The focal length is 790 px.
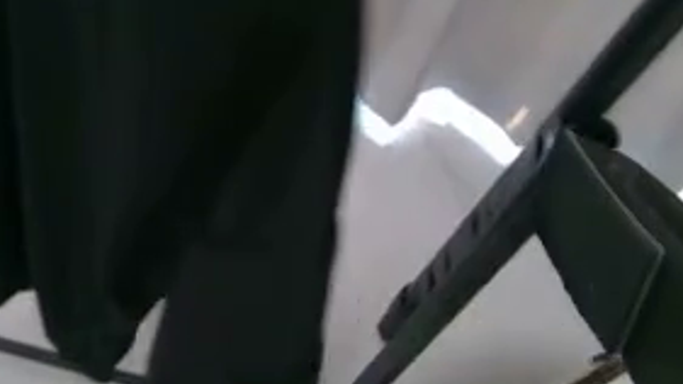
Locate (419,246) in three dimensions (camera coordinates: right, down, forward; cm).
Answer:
(11.5, 8.4, 126.6)

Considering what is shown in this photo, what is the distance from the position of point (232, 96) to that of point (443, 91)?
106.7cm

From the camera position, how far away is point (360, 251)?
4.066 ft

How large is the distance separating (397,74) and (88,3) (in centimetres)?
96.2

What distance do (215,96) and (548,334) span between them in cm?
108.8

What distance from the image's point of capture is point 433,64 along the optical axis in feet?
4.01

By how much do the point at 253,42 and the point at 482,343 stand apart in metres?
1.05

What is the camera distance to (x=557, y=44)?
120.0cm

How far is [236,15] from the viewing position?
0.23 metres

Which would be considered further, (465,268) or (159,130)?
(465,268)

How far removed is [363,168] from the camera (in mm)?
1312

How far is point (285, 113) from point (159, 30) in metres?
0.06

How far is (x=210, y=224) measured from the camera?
280mm

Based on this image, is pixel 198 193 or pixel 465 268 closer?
pixel 198 193

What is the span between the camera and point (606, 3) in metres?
1.13

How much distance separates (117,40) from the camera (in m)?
0.28

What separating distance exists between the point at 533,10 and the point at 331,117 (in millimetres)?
973

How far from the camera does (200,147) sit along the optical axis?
27.0cm

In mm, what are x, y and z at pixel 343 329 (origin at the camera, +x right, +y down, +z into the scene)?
(0, 200, 1168)

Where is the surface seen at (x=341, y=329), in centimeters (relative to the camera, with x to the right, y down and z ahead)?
(-0.4, 20.0, 116.8)
